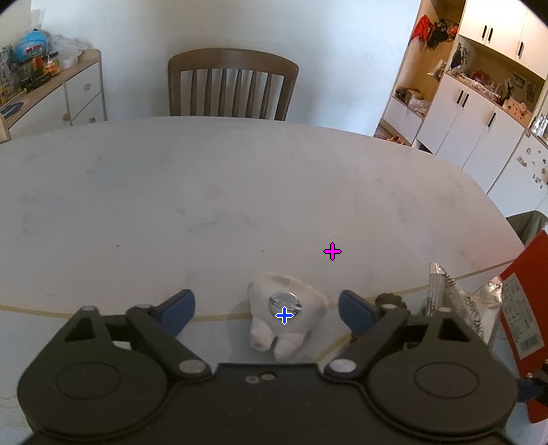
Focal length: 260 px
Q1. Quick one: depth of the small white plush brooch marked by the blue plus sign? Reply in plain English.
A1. The depth is 15.0 centimeters.

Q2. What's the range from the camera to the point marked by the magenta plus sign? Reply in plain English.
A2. 22.1 centimeters or so.

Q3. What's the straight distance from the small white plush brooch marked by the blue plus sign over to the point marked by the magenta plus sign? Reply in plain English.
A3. About 9.2 centimeters.

